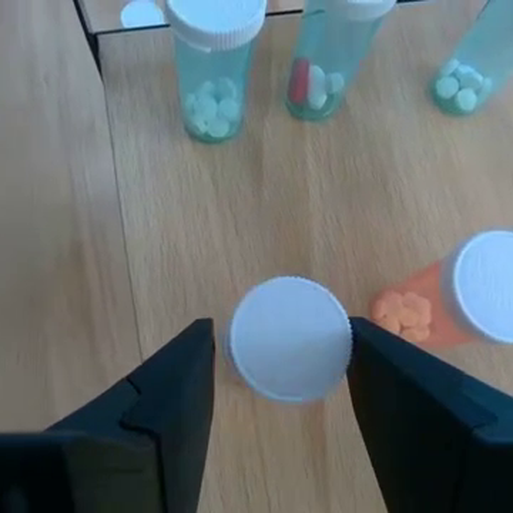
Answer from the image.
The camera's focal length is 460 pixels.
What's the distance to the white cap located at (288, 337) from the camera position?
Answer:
0.099 metres
